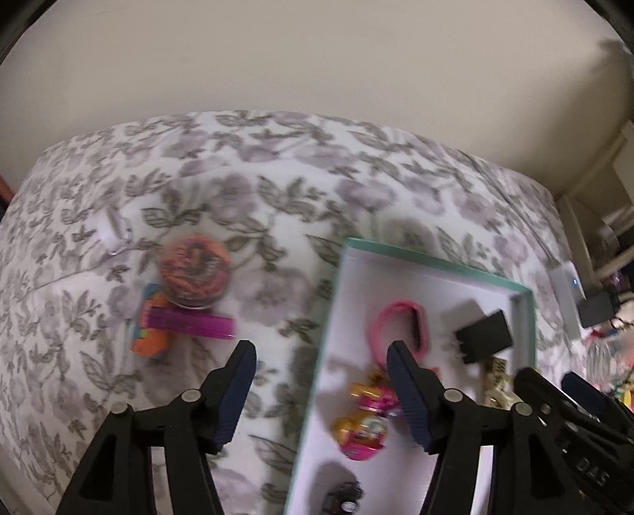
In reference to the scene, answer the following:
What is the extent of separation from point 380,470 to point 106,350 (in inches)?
11.51

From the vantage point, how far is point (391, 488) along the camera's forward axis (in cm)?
15.2

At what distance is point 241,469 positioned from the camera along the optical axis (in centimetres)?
15.7

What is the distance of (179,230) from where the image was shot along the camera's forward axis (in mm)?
257

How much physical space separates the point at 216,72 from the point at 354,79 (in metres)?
0.218

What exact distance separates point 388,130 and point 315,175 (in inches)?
6.27

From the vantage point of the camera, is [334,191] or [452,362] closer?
[452,362]

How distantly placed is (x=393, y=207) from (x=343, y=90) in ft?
0.690

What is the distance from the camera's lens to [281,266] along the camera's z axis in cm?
24.5

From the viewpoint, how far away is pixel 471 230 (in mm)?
283

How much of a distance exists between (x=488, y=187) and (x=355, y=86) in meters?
0.252

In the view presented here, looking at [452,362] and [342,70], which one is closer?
[452,362]

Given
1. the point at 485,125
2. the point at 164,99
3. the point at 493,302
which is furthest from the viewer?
the point at 164,99

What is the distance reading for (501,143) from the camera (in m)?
0.344

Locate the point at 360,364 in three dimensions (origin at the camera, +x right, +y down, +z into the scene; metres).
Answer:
(0.038, 0.091, 0.206)

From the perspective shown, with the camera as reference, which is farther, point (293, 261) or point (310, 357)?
point (293, 261)

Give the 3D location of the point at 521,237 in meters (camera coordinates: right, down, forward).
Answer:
(0.295, -0.036, 0.289)

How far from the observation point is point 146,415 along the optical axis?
58 mm

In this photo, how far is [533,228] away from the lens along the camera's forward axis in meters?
0.298

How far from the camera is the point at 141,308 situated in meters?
0.195

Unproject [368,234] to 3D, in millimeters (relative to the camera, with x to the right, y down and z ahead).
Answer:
(54, -24, 266)

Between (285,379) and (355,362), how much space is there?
6.1 cm

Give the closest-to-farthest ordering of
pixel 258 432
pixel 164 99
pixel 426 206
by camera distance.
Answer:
pixel 258 432 < pixel 426 206 < pixel 164 99
